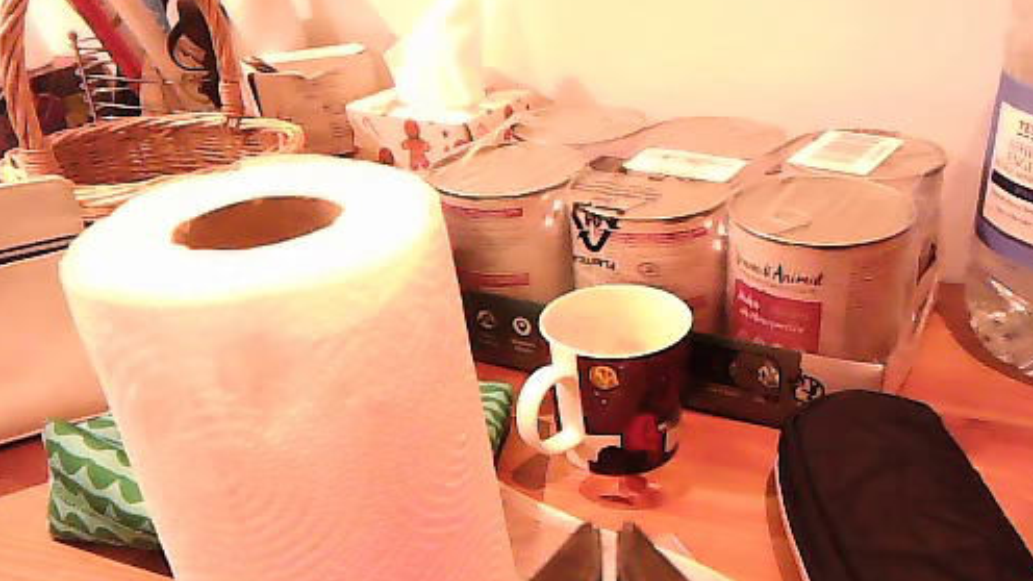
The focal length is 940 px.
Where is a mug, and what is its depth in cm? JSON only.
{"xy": [617, 338], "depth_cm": 53.8}
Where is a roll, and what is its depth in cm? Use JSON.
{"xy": [267, 307], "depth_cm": 24.4}
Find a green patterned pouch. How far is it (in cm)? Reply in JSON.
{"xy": [94, 507], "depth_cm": 46.0}
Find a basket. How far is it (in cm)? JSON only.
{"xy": [123, 157], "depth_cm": 74.5}
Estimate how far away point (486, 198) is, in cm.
57.4
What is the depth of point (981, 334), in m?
0.619
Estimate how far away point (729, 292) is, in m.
0.543
